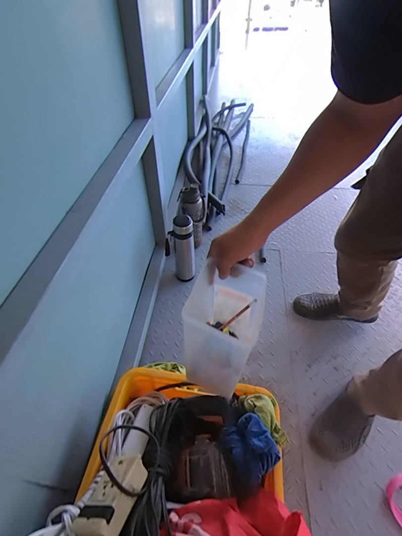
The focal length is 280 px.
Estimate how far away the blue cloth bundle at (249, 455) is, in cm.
53.4
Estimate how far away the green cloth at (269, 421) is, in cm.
57.7
